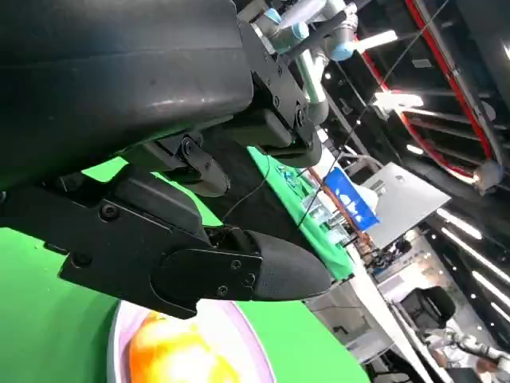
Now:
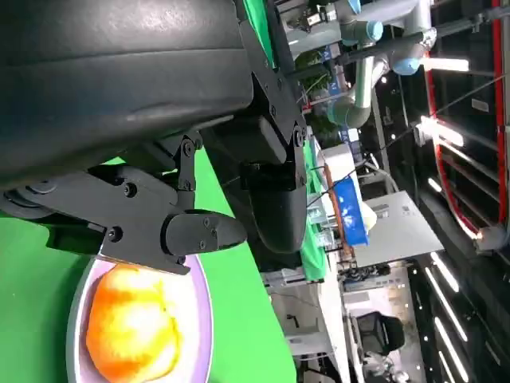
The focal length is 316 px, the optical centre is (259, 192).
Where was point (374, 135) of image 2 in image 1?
[340, 126]
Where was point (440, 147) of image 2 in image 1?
[404, 114]
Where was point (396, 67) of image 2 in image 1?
[334, 55]
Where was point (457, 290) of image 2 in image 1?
[480, 237]
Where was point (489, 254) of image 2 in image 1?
[493, 190]
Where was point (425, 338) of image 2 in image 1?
[473, 296]
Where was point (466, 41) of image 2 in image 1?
[385, 16]
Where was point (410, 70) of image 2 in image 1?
[347, 54]
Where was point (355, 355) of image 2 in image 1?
[416, 339]
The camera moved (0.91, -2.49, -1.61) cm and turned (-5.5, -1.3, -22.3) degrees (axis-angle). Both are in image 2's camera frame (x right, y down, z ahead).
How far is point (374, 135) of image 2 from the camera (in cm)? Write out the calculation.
Match in image 1: (340, 126)
Lens distortion: small
Without the rotation = (340, 126) rotated by (5.5, 1.3, 22.3) degrees = (375, 132)
Disparity in y = 132 - 135 = -3 px, too small to triangulate
Estimated depth: about 576.6 cm
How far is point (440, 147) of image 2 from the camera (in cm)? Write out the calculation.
Match in image 1: (404, 114)
Lens distortion: small
Without the rotation = (404, 114) rotated by (5.5, 1.3, 22.3) degrees = (441, 146)
Disparity in x = 441 - 440 = 1 px, too small to triangulate
Estimated depth: about 557.3 cm
